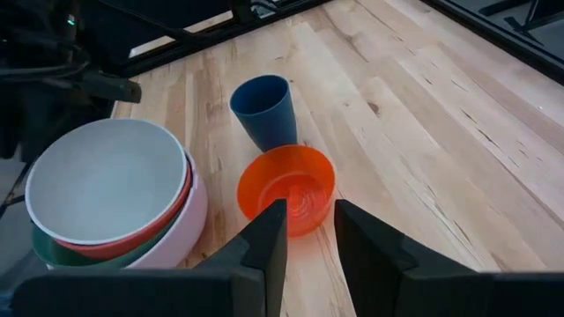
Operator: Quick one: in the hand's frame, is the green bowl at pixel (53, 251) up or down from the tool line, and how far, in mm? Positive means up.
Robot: -133
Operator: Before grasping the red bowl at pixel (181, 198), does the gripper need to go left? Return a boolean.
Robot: true
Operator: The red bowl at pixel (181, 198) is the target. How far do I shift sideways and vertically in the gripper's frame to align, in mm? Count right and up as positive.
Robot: [-116, -84]
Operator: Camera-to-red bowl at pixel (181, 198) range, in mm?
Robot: 295
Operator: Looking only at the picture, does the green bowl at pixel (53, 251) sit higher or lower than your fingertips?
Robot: lower
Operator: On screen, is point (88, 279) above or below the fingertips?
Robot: below
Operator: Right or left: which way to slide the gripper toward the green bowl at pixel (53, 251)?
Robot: left
